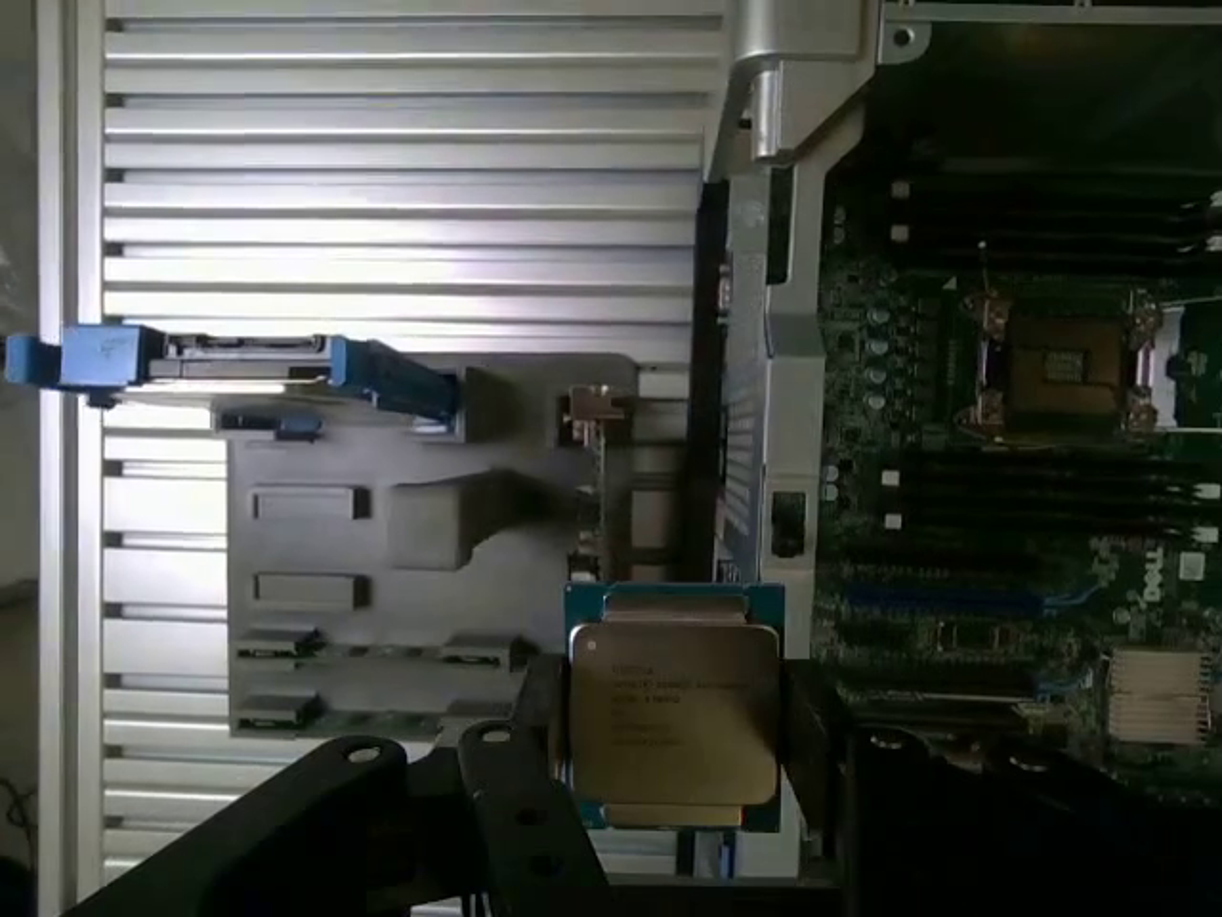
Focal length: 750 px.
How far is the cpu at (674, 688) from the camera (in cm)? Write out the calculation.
Actual size ≈ 4.4 cm
Edges: (674, 585), (674, 826)
Apparent size = 826 − 585 = 241 px
Depth = focal length × actual size / apparent size = 750 × 4.4 / 241 = 13.7 cm
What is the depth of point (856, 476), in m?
0.371
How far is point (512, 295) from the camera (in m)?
0.397
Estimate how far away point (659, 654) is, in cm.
13.8
